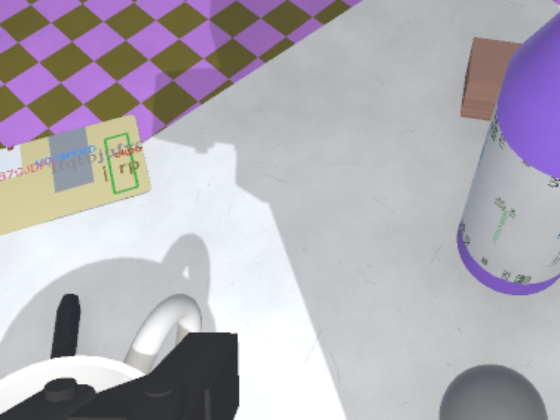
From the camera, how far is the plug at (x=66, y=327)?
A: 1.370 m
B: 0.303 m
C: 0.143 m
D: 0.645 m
B
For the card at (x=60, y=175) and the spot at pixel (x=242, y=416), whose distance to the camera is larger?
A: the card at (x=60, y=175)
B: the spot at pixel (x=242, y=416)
A
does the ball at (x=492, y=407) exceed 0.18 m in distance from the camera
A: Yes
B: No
A
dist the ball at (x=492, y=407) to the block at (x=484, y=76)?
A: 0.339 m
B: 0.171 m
B
